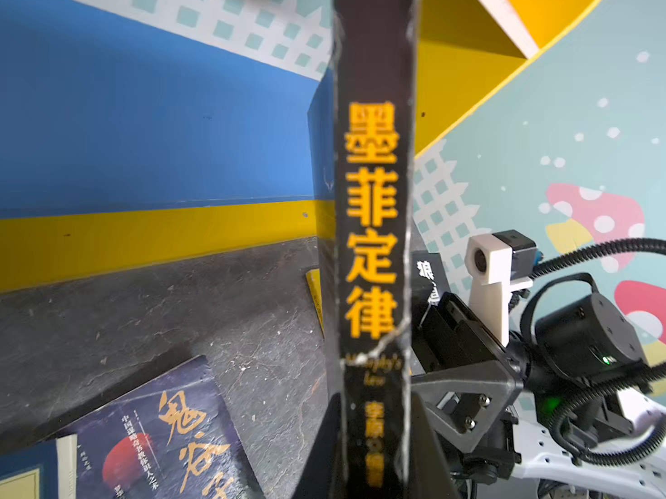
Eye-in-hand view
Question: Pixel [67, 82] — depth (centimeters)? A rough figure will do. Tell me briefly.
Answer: Relative to the camera, pixel [67, 82] sits at a depth of 28 cm.

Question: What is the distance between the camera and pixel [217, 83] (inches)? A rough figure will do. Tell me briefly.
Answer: Looking through the camera, pixel [217, 83] is about 15 in away.

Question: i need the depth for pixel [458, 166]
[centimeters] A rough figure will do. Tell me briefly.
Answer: The camera is separated from pixel [458, 166] by 72 cm.

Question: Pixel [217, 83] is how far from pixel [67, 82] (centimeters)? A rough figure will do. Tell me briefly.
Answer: The estimated distance from pixel [217, 83] to pixel [67, 82] is 14 cm.

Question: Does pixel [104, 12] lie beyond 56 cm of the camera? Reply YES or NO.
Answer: NO

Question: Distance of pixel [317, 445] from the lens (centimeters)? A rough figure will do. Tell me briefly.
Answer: Pixel [317, 445] sits 7 cm from the camera.

